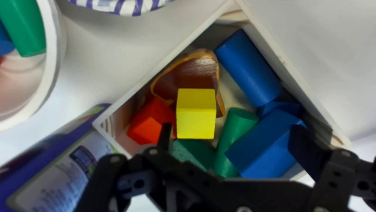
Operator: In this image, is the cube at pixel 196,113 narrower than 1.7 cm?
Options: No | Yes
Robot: No
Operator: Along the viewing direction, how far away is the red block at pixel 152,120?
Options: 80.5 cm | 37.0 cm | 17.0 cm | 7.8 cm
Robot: 17.0 cm
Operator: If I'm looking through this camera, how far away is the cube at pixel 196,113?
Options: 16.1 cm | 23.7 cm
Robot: 16.1 cm
